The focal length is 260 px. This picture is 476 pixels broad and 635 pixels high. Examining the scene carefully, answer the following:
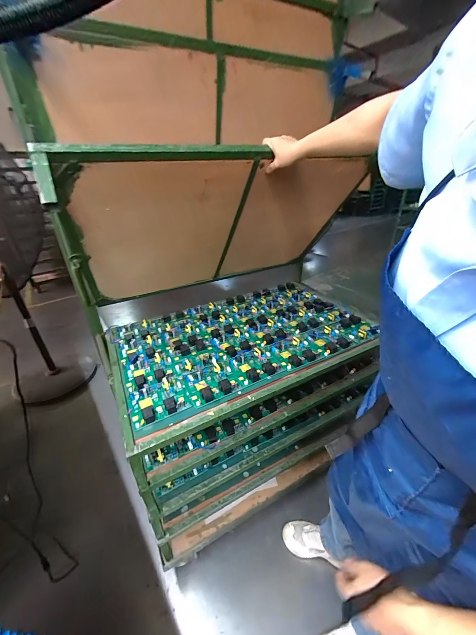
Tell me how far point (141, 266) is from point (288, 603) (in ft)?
3.471

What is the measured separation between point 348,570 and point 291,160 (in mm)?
704

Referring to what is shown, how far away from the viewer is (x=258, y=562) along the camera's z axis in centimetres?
81.3

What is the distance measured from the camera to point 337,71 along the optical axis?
767 mm

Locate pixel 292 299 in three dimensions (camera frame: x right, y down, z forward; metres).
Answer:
(0.229, -0.077, 1.073)

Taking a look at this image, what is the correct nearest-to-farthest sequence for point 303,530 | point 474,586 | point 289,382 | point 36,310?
point 474,586, point 289,382, point 303,530, point 36,310

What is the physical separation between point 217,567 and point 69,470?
2.151 ft

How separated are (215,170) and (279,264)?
1.977 feet

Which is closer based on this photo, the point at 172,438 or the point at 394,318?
the point at 394,318

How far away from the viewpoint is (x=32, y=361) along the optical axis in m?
1.625

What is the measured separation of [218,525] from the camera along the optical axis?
0.779 meters

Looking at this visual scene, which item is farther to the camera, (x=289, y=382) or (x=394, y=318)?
(x=289, y=382)

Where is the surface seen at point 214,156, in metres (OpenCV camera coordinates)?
(-0.047, -0.326, 0.521)

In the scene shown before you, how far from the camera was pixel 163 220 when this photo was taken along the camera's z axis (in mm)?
684

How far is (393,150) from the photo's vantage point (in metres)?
0.294

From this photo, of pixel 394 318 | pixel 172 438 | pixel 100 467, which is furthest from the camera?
pixel 100 467

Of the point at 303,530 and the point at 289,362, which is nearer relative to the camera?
the point at 289,362

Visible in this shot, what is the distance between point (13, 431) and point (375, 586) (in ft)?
3.883

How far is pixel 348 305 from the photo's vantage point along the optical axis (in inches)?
93.40

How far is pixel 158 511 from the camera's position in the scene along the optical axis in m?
0.606

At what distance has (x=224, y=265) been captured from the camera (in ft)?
3.170

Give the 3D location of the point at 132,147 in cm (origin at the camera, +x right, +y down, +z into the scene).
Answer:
(-18.2, -29.1, 44.3)

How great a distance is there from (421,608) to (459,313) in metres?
0.312
